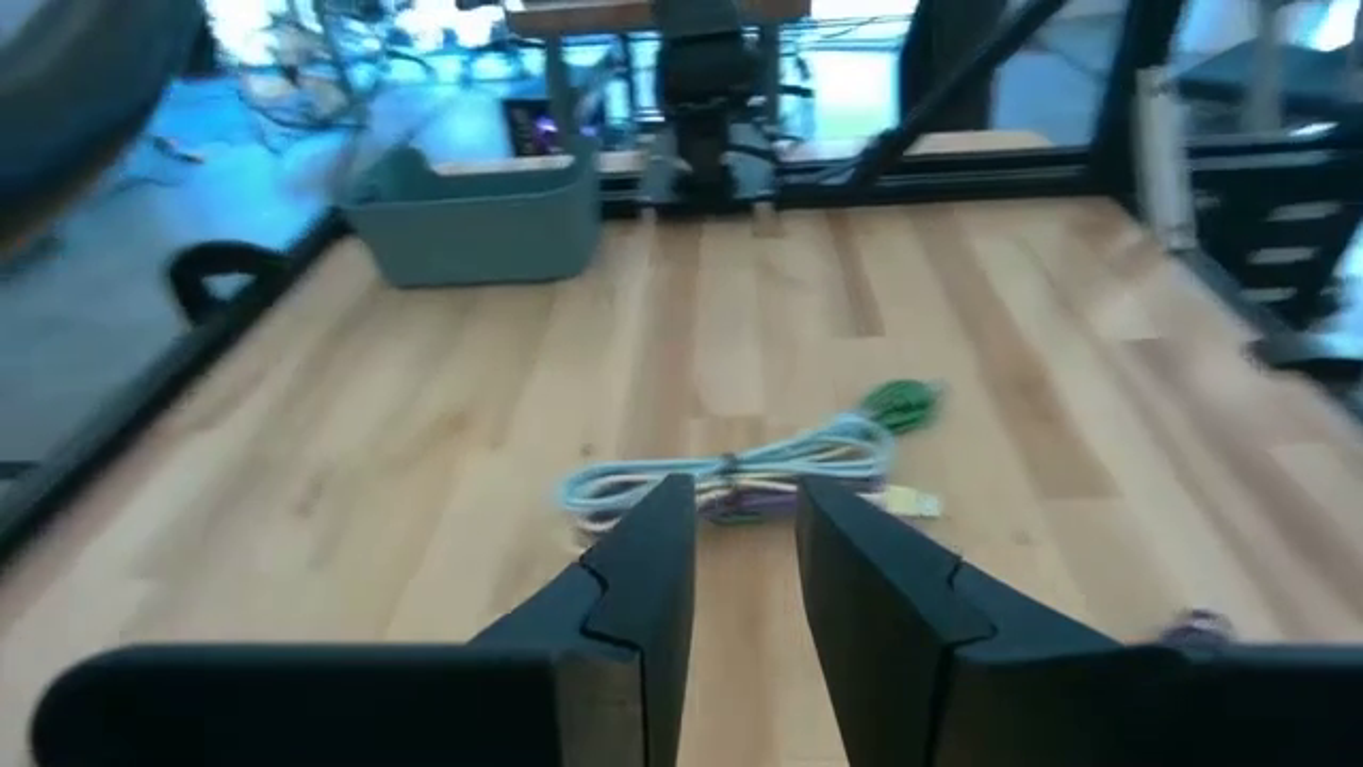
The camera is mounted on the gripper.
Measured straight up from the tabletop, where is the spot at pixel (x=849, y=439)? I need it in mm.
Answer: 25
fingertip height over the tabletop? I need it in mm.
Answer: 192
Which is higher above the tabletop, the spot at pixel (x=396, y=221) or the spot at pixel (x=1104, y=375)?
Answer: spot at pixel (x=396, y=221)
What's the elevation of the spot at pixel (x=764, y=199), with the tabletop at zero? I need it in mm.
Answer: 18
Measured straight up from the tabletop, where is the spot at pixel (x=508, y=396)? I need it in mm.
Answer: 0
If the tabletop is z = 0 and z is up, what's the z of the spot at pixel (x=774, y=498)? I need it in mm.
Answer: 16
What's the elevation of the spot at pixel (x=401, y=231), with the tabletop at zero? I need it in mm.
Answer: 56
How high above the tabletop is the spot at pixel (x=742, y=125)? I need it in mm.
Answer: 74
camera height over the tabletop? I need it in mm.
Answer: 275
